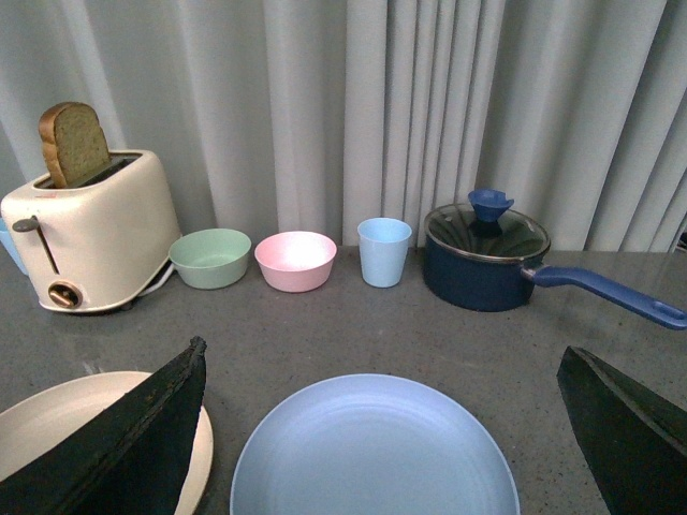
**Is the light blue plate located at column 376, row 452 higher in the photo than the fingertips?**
no

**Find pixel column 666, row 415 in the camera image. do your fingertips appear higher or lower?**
higher

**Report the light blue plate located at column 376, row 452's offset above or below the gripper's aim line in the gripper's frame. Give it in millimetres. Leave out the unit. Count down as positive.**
267

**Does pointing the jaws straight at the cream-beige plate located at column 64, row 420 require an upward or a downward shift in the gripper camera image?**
down

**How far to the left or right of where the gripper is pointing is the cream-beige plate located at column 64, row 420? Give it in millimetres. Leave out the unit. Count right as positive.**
-268

